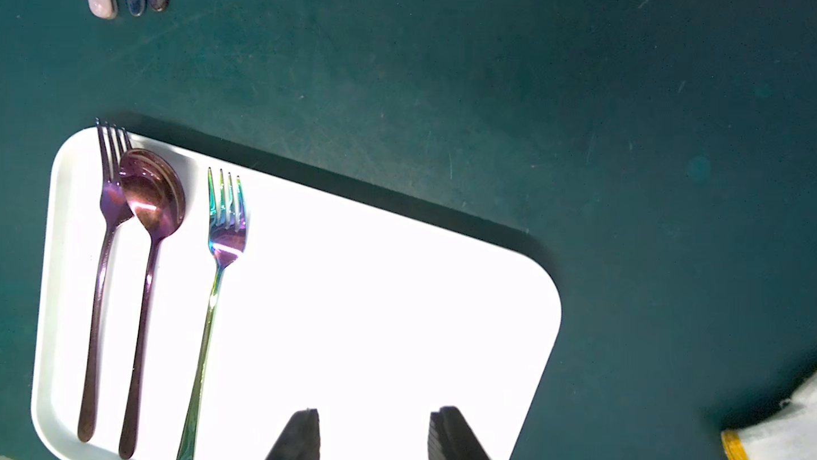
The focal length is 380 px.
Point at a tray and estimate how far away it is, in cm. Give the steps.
Position in the image: (380, 317)
Edges: (42, 280), (518, 433)
Span in the image = √((518 - 42)² + (433 - 280)²) = 500 px
Actual span ≈ 31.5 cm
Depth = focal length · actual span / span in the image = 380 · 31.5 / 500 = 23.9 cm
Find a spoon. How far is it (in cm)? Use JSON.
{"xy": [150, 183], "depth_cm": 21.8}
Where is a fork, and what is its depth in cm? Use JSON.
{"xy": [229, 220], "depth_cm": 23.0}
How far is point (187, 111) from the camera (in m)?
0.226
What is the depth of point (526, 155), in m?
0.215
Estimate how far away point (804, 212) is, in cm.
21.0
